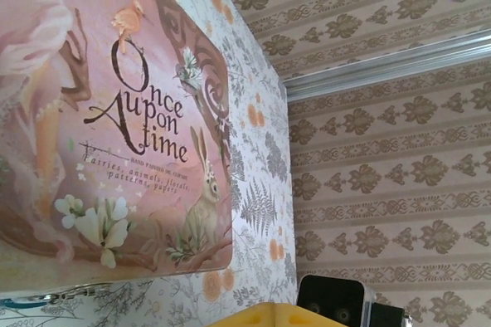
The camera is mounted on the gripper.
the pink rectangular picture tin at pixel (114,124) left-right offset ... left 7.5 cm
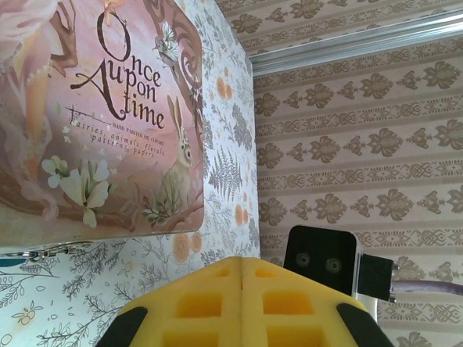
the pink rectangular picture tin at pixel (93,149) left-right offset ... left 7.0 cm
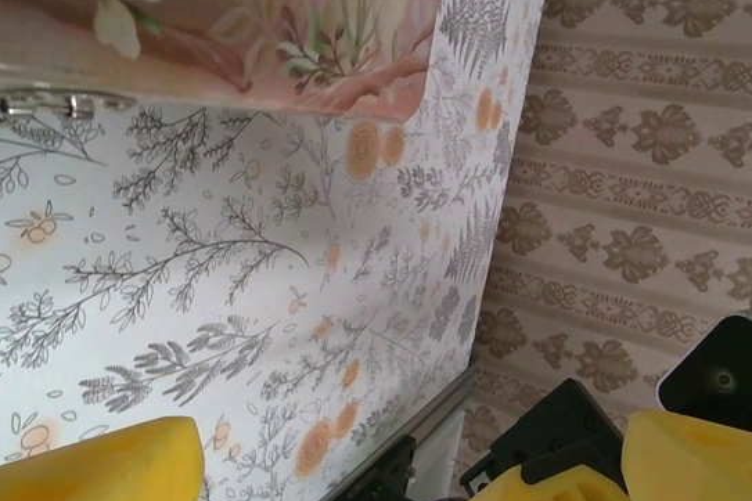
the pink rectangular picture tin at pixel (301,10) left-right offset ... left 2.5 cm
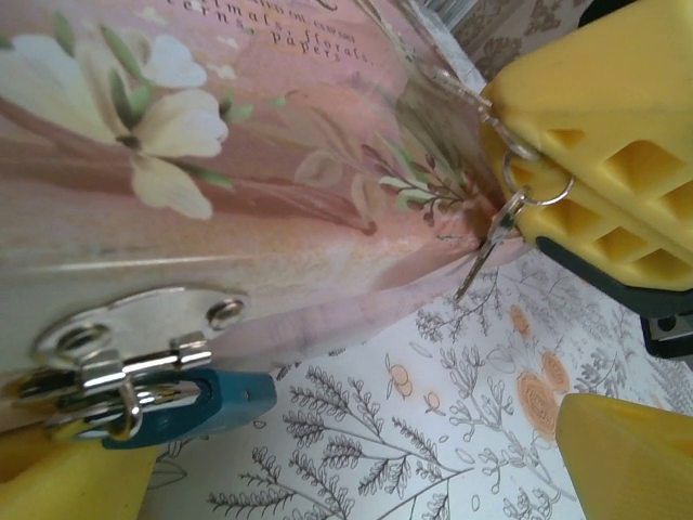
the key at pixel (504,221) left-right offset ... right 3.5 cm
